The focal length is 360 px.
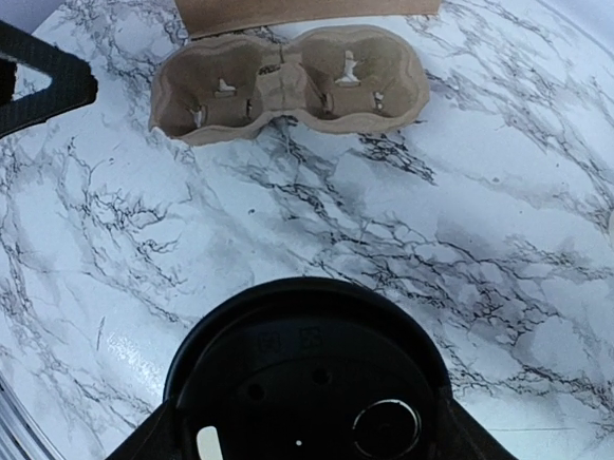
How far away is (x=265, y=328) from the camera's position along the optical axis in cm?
9.0

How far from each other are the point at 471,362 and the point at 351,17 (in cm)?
33.3

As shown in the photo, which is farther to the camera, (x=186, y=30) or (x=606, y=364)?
(x=186, y=30)

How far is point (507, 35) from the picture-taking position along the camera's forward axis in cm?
31.6

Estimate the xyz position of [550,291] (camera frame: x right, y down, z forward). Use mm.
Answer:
(196, 49, 247)

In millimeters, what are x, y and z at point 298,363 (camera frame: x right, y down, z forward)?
(-2, 34, 88)

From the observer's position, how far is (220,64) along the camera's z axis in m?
0.278

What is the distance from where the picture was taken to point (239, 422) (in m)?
0.084

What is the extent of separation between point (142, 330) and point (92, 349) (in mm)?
52

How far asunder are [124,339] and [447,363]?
245 mm

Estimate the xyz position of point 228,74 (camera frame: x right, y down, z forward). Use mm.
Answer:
(-66, -133, 287)

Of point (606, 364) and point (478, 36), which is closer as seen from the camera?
point (606, 364)

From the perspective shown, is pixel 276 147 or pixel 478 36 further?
pixel 478 36

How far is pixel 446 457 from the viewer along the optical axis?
7.1 cm

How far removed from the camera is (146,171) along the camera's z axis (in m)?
0.289

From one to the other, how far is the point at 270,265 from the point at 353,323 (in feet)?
0.581

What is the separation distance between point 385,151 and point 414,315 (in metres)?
0.130

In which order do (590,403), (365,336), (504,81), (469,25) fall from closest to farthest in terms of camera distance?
(365,336) → (590,403) → (504,81) → (469,25)

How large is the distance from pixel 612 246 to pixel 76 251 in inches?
18.90

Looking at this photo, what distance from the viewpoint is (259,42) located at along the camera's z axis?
265 millimetres

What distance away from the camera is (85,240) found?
27.6 centimetres

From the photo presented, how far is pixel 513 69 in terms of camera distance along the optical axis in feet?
0.995

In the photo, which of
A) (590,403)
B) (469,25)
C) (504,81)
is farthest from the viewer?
(469,25)
